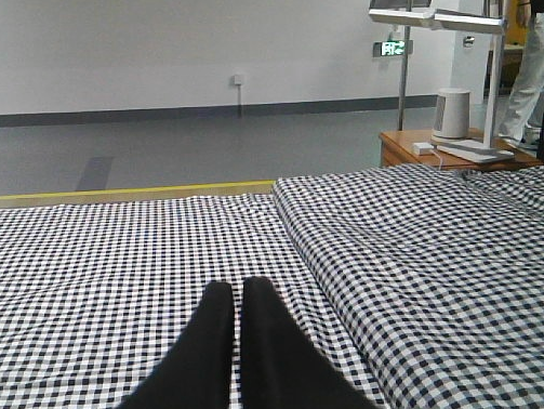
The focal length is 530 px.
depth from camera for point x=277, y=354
Approx. 8.6 cm.

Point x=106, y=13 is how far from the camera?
Approx. 408.4 cm.

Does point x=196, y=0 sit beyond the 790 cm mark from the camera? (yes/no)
No.

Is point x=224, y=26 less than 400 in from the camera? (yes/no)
Yes.

